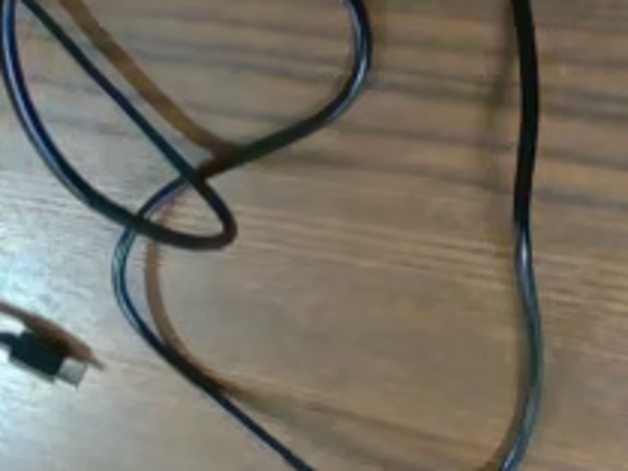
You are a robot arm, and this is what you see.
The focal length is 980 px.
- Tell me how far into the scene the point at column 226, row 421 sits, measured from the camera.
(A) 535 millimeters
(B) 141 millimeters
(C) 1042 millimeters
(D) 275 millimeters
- (D)
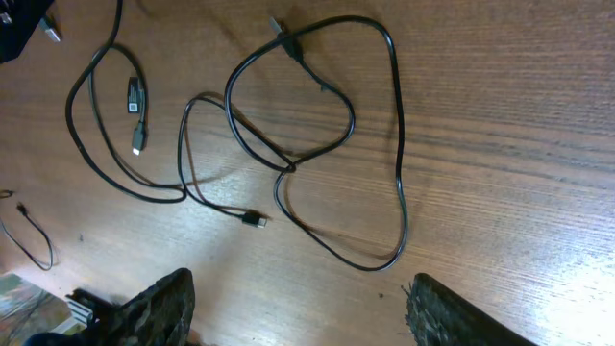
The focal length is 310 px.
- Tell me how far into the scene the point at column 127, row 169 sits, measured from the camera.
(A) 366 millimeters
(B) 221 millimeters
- (A)
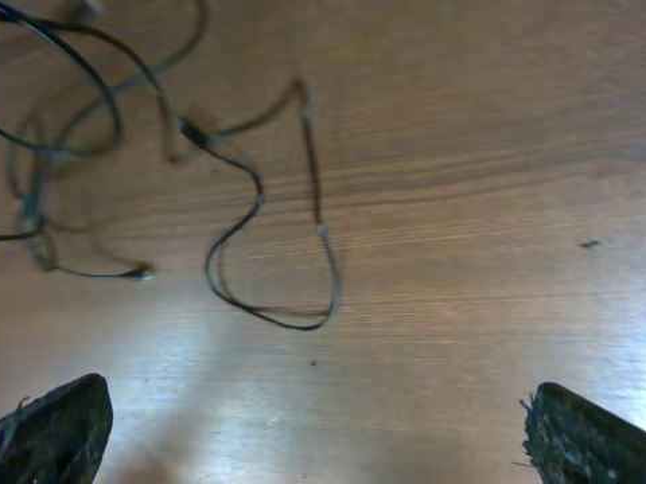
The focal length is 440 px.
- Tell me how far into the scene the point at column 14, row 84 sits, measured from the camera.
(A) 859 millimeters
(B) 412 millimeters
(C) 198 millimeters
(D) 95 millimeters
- (B)
